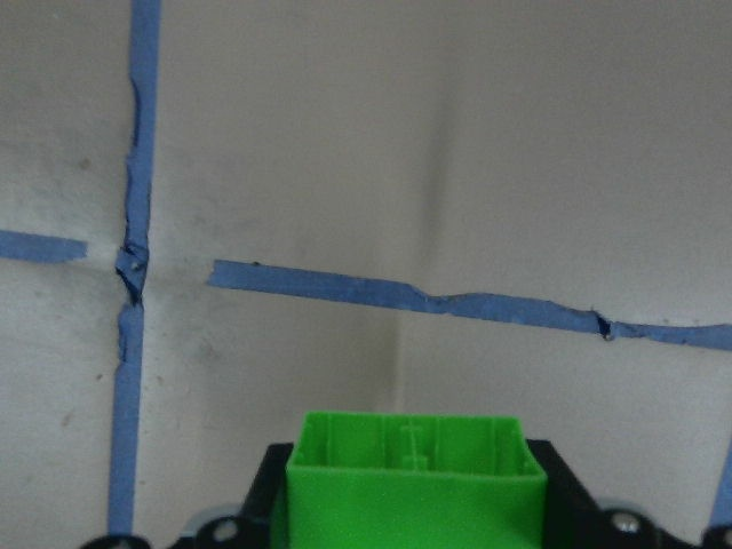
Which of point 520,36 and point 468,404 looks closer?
point 520,36

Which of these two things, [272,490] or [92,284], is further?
[92,284]

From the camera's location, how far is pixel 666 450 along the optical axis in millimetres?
210

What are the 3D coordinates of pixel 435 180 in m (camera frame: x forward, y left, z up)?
(0.194, -0.024, 0.034)

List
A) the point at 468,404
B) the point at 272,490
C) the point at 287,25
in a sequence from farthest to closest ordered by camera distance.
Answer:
the point at 468,404 → the point at 287,25 → the point at 272,490

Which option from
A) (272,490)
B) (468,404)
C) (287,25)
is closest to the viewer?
(272,490)

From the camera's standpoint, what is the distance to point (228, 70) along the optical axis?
0.19 metres

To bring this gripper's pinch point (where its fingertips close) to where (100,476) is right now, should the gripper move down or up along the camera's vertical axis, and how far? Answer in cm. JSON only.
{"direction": "down", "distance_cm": 2.3}

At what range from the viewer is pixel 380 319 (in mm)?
201

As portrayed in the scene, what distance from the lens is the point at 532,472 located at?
13.4cm

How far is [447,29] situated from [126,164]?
12.4cm

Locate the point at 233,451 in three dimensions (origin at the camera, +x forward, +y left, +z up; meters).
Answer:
(0.209, 0.053, -0.070)

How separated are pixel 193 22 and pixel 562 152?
13.8 centimetres

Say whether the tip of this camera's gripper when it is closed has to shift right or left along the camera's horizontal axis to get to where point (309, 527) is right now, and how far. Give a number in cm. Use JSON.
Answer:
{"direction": "left", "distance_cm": 2.6}

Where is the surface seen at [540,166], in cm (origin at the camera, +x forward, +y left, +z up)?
(19.3, -6.2, 3.9)

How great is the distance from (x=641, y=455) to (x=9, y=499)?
0.25 metres

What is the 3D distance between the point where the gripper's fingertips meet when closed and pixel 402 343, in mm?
53

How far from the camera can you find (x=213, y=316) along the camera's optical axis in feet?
0.66

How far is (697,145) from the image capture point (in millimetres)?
192

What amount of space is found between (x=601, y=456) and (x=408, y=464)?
4.11 inches

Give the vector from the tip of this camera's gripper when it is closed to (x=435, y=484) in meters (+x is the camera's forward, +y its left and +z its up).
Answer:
(-0.032, -0.004, 0.007)

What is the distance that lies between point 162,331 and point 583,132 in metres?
0.17

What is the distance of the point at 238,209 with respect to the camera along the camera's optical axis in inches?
7.68

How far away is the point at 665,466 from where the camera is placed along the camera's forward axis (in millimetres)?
211

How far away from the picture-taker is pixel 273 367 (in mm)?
204
